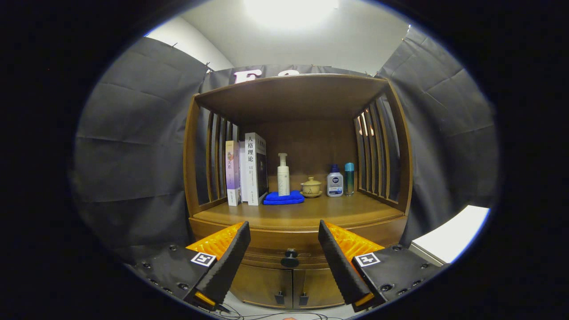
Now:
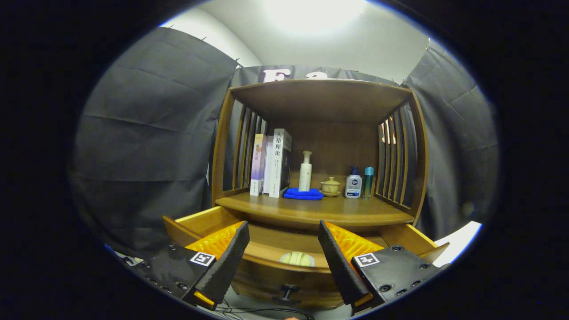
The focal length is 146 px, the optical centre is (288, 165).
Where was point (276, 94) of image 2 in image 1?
[245, 96]
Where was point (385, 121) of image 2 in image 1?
[361, 113]
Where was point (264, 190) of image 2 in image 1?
[242, 198]
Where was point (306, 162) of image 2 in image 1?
[282, 164]
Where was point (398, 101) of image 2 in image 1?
[374, 92]
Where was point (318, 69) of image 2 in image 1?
[289, 67]
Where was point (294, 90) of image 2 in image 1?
[265, 90]
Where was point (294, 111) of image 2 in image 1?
[264, 113]
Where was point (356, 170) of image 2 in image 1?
[336, 167]
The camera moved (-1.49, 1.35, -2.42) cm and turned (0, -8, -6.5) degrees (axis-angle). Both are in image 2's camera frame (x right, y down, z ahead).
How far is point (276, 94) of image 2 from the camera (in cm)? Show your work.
Match in image 1: (245, 96)
Lens distortion: too large to triangulate
Estimated depth ~ 41.8 cm
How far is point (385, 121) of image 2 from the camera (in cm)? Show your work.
Match in image 1: (361, 113)
Lens distortion: too large to triangulate
Estimated depth ~ 48.7 cm
